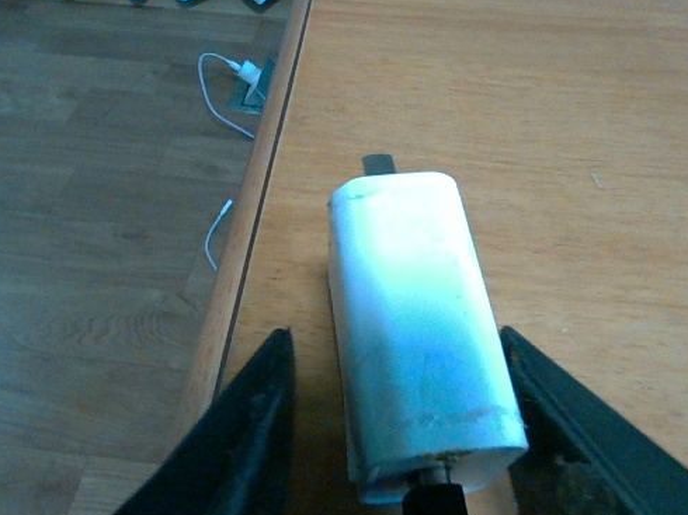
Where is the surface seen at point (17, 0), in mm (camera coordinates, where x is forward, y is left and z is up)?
(1236, 746, 587)

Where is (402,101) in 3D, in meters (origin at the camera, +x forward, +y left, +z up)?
(0.185, -0.019, 0.052)

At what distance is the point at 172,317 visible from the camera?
73.0cm

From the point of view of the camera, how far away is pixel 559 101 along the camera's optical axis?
192mm

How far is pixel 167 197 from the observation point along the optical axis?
2.854ft

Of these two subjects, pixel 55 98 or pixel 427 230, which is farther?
pixel 55 98

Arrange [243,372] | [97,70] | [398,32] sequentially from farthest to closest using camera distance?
[97,70], [398,32], [243,372]

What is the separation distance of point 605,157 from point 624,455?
123 millimetres

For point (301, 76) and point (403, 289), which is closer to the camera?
point (403, 289)

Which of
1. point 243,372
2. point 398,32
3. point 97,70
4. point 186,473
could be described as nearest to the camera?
point 186,473

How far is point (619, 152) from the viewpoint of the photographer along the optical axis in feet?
0.57

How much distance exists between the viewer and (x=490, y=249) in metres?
0.14

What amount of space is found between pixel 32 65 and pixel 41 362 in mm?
688

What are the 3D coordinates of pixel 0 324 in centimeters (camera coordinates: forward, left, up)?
(70.6, 44.0, -8.6)

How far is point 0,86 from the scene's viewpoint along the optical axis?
1024mm

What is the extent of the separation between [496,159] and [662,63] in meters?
0.10

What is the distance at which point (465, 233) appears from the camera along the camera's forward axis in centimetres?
10.0

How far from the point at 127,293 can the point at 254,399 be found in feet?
2.38

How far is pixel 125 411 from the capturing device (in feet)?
2.12

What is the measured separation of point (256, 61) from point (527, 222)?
3.539 feet

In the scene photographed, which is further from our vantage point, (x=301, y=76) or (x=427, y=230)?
(x=301, y=76)

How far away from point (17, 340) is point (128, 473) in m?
0.24

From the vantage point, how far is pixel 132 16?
121.9 cm
